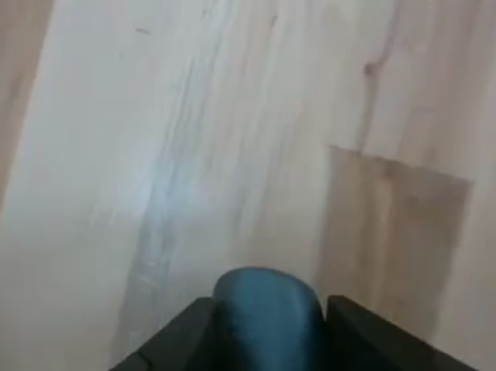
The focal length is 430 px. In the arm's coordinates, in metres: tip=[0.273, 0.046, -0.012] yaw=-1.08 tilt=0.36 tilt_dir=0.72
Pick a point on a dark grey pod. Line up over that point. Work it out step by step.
Dark grey pod: at (265, 344)
Where the gripper would land: (275, 309)
Error right in the picture ≈ -0.002 m
Error up in the picture ≈ -0.004 m
Picture right, in the arm's axes = (cos(yaw), sin(yaw)) = (cos(-1.08), sin(-1.08)) = (0.471, -0.882)
Picture up, in the arm's axes = (-sin(yaw), cos(yaw)) = (0.882, 0.471)
Move = error right · picture right + error up · picture up = -0.002 · (0.471, -0.882) + (-0.004) · (0.882, 0.471) = (-0.004, 0.000) m
New position = tip + move = (0.273, 0.046) + (-0.004, 0.000) = (0.269, 0.046) m
Distance to move = √((-0.004)² + 0.000²) = 0.004 m
Lined up before moving (within 0.02 m)? 0.004 < 0.02, so yes
